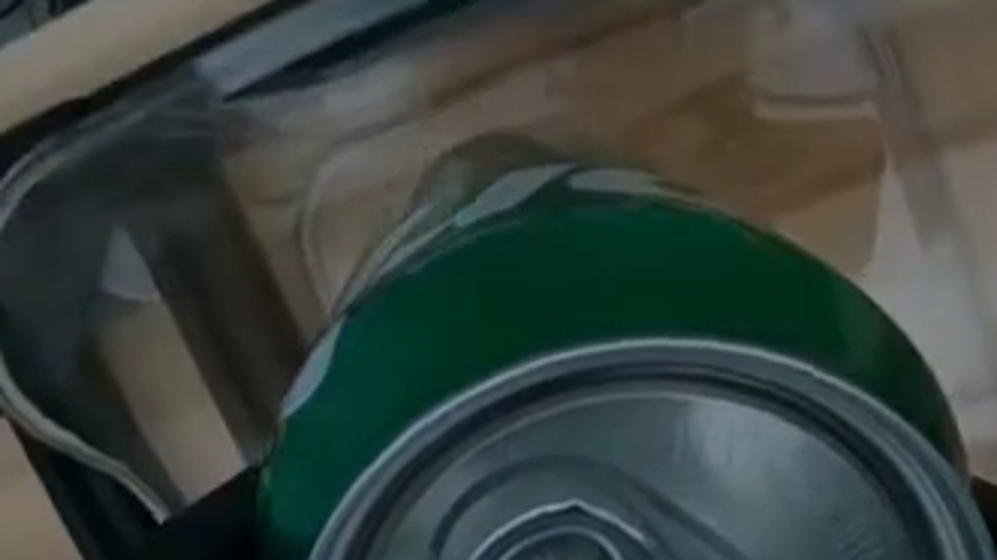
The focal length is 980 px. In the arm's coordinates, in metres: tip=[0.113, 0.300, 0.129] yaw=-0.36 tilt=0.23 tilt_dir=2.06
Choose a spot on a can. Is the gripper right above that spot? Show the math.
Can: at (612, 546)
Where the gripper would land: (573, 513)
Error right in the picture ≈ 0.006 m
Error up in the picture ≈ 0.010 m, after correcting for the viewing angle (in raw pixels, the point is below the landing spot)
Picture right, in the arm's axes = (cos(yaw), sin(yaw)) = (cos(-0.36), sin(-0.36)) = (0.936, -0.352)
Picture up, in the arm's axes = (-sin(yaw), cos(yaw)) = (0.352, 0.936)
Move = error right × picture right + error up × picture up = 0.006 × (0.936, -0.352) + 0.010 × (0.352, 0.936) = (0.009, 0.007) m
Goal = tip + move = (0.113, 0.300) + (0.009, 0.007) = (0.122, 0.307) m
Length of the move = √(0.009² + 0.007²) = 0.011 m
Lined up (within 0.02 m)? 0.011 < 0.02, so yes
